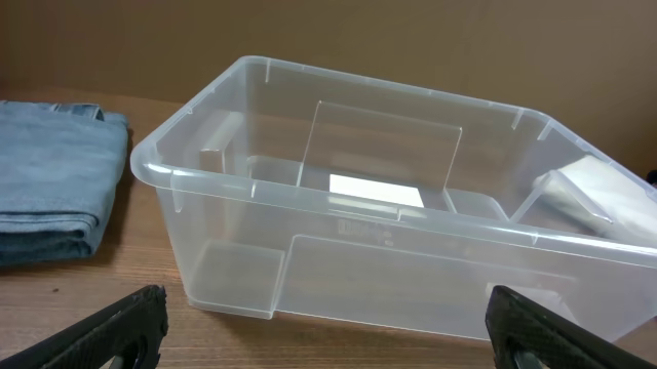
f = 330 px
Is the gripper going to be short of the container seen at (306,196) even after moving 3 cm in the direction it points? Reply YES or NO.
YES
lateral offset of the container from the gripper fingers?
Left: 1.2 cm
